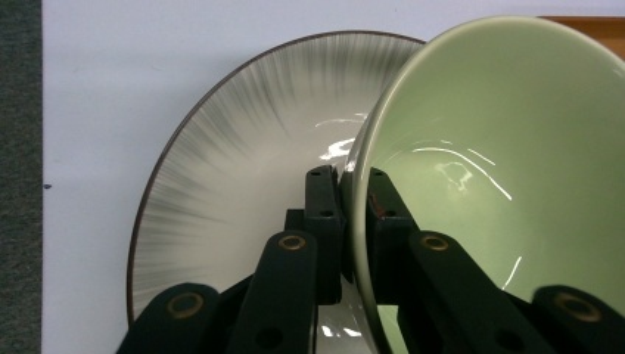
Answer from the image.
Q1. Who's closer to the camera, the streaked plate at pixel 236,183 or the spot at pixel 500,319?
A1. The spot at pixel 500,319.

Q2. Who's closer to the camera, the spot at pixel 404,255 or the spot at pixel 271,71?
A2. The spot at pixel 404,255.

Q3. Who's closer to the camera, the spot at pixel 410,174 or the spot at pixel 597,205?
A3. The spot at pixel 597,205.

